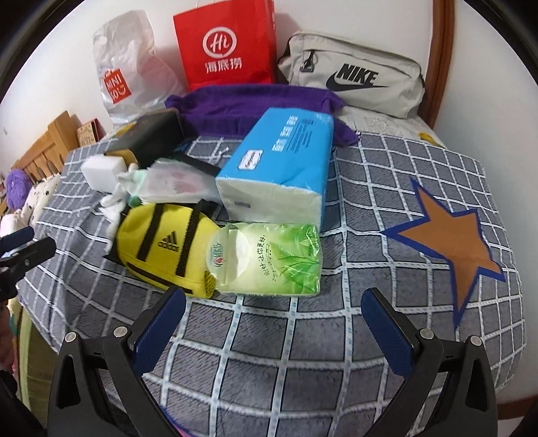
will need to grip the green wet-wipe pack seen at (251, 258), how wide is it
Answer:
About 0.055 m
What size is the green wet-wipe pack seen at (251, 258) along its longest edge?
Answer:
About 0.084 m
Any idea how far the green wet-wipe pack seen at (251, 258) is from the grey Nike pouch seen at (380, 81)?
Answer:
About 0.465 m
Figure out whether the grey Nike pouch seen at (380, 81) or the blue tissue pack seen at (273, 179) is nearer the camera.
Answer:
The blue tissue pack
